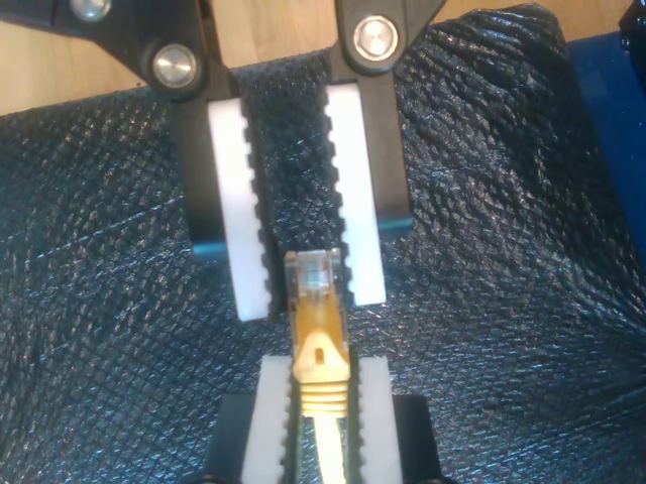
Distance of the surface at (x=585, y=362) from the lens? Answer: About 45.3 cm.
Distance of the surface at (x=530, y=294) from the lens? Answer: About 46.2 cm.
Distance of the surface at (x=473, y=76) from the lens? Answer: About 49.4 cm.
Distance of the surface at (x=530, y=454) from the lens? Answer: About 43.5 cm.
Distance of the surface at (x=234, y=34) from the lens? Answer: About 60.9 cm.
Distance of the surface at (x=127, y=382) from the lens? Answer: About 44.3 cm.
